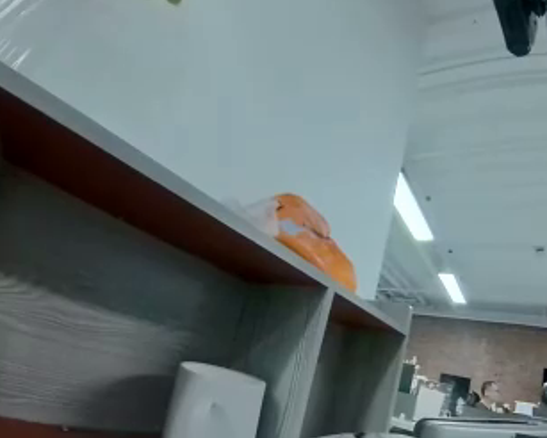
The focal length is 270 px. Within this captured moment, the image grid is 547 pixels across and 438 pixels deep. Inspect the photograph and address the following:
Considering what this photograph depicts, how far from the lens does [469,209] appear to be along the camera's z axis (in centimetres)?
224.9

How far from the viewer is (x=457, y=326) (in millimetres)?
3546

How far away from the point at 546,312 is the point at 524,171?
299.8 cm

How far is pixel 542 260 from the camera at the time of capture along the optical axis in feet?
6.925

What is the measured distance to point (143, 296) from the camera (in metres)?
0.280

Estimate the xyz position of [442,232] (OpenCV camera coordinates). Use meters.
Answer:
(1.923, 0.070, 2.725)

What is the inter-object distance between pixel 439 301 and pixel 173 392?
15.858ft

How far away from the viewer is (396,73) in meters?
0.825

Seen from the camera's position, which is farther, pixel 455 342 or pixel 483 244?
pixel 455 342

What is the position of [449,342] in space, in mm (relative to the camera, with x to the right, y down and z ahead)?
(2881, 1988, 3467)

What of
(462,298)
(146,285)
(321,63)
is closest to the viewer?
(146,285)

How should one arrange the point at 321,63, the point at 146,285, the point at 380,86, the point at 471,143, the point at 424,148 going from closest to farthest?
1. the point at 146,285
2. the point at 321,63
3. the point at 380,86
4. the point at 471,143
5. the point at 424,148

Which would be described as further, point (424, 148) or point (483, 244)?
point (483, 244)

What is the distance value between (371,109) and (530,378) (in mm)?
4543

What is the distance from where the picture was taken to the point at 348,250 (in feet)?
1.783

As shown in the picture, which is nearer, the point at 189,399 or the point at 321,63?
the point at 189,399

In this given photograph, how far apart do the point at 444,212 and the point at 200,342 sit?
9.365 ft

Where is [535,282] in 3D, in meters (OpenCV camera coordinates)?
(3.436, 0.644, 2.417)

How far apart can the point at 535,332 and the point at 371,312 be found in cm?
474.0

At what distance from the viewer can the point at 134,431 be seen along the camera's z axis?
0.234 m

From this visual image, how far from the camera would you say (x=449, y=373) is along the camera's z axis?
3157 mm

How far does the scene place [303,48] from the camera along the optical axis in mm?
503

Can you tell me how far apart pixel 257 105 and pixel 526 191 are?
2.525m
